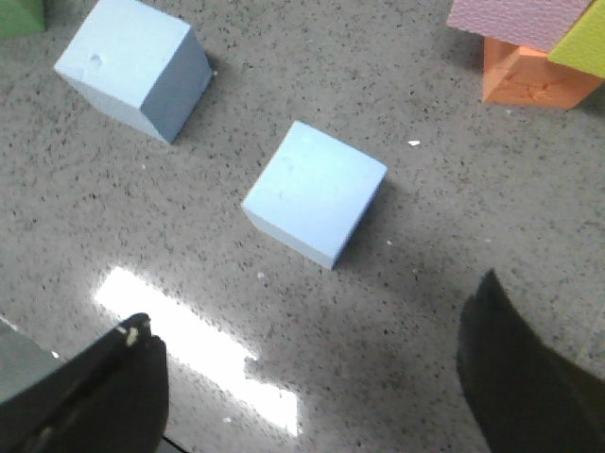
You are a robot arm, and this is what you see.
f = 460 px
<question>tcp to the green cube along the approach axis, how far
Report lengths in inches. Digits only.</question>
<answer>10.0</answer>
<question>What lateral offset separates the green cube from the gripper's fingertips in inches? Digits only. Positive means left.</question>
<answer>+7.8</answer>
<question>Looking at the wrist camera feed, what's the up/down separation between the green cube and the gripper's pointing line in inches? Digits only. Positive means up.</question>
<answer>+3.4</answer>
